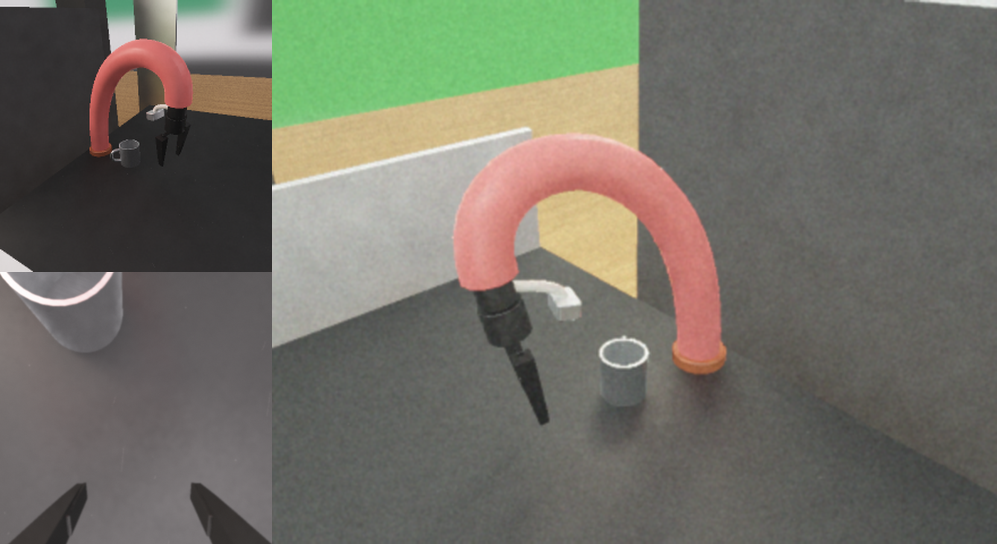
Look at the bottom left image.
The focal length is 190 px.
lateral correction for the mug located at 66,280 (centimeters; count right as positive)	-6.5
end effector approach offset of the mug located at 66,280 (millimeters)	82
